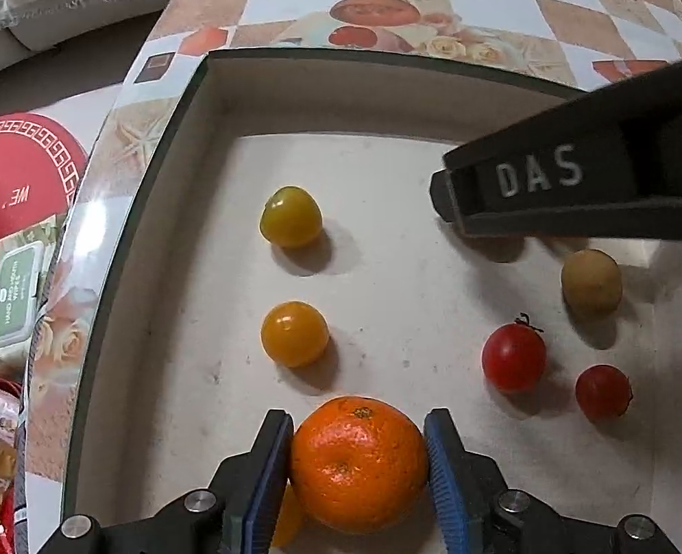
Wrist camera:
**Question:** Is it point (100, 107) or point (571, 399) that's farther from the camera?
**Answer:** Point (100, 107)

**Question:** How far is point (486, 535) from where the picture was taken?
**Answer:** 2.5in

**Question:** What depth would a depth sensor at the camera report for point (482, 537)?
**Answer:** 2.4in

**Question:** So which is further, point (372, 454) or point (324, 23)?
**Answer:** Point (324, 23)

